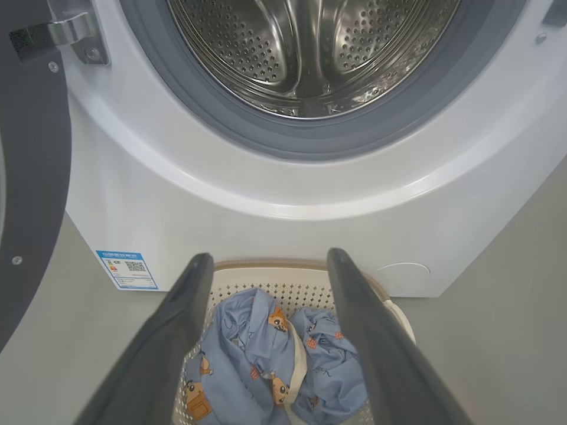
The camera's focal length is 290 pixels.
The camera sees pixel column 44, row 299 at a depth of 0.475 m.
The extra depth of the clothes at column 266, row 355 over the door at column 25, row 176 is 0.180 m.
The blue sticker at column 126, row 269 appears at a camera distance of 0.435 m.
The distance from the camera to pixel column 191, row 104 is 0.267 m.
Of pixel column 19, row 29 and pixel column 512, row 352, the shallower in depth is pixel column 19, row 29.
